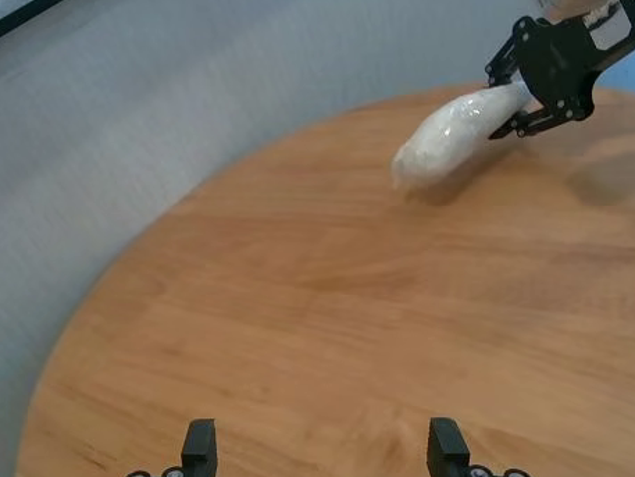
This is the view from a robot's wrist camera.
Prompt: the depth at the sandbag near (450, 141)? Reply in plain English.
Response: Maybe 437 mm.

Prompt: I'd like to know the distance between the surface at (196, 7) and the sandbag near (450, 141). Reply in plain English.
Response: ~342 mm

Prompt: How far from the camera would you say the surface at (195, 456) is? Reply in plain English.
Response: Roughly 147 mm.

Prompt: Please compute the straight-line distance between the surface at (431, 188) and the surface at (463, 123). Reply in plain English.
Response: Somewhere around 67 mm.

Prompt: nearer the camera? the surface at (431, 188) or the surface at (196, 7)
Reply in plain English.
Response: Pretty sure it's the surface at (431, 188).

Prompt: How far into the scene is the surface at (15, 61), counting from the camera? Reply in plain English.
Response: It's roughly 502 mm from the lens.

